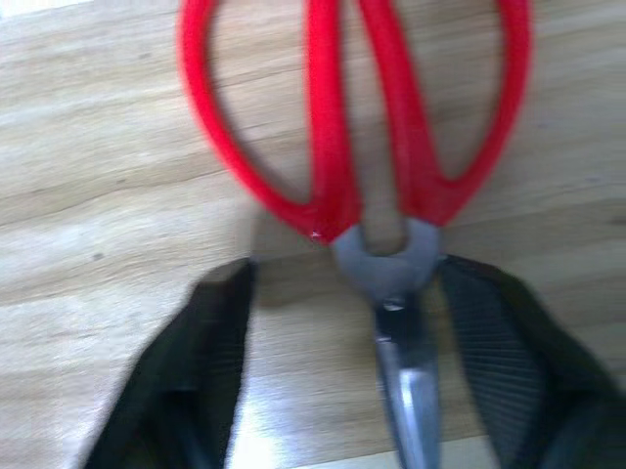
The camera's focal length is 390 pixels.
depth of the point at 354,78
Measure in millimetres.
101 mm
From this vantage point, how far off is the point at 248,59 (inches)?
4.1 in
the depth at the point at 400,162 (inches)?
3.8 in
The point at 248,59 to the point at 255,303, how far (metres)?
0.067 m
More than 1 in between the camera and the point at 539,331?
yes
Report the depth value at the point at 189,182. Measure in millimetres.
109 mm
